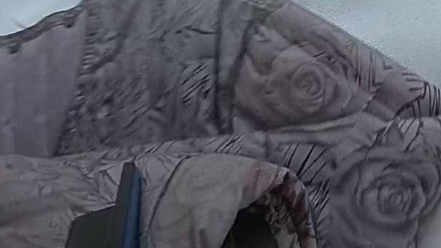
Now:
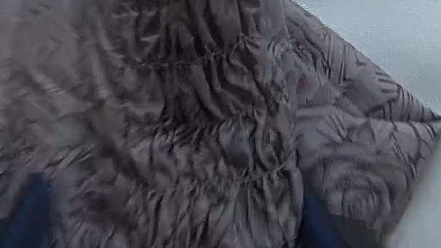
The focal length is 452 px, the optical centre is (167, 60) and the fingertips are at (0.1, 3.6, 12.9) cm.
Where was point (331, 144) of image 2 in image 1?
[363, 148]
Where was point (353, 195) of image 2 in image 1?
[387, 191]
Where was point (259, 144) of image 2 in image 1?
[293, 156]
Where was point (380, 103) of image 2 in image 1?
[409, 102]
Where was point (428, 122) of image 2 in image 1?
out of view
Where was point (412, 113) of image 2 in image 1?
[440, 106]
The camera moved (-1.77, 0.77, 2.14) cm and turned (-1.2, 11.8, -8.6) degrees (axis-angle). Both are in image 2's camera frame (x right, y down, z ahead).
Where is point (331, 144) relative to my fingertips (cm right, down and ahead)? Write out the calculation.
In image 1: (363, 148)
Lens distortion: large, but it has little effect on this depth
Corrected for the turn = (363, 148) rotated by (1.2, -11.8, 8.6) degrees = (247, 153)
Shift in x = 247 − 331 = -84 px
Pixels from centre = 247 − 167 = 80 px
Depth = (focal length × move right − pixels from centre × move ahead) ÷ shift = (452 × (-1.77) − 80 × 2.14) ÷ (-84) = (-800.04 − 171.2) ÷ (-84) = -971.24 ÷ (-84) = 11.6 cm
Right of the camera ≈ 4.5 cm
Down from the camera ≈ 2.3 cm
From the fingertips = (right, down, depth) − fingertips = (4.5, 2.3, 11.6) − (0.1, 3.6, 12.9) = (4.4, -1.3, -1.3) cm
Between the fingers? maybe
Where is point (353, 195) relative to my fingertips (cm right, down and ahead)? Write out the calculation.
In image 1: (387, 191)
Lens distortion: large, but it has little effect on this depth
Corrected for the turn = (387, 191) rotated by (1.2, -11.8, 8.6) degrees = (261, 195)
Shift in x = 261 − 353 = -92 px
Pixels from centre = 261 − 167 = 94 px
Depth = (focal length × move right − pixels from centre × move ahead) ÷ shift = (452 × (-1.77) − 94 × 2.14) ÷ (-92) = (-800.04 − 201.16) ÷ (-92) = -1001.2 ÷ (-92) = 10.9 cm
Right of the camera ≈ 4.9 cm
Down from the camera ≈ 3.6 cm
From the fingertips = (right, down, depth) − fingertips = (4.9, 3.6, 10.9) − (0.1, 3.6, 12.9) = (4.8, 0.0, -2.0) cm
Between the fingers? maybe
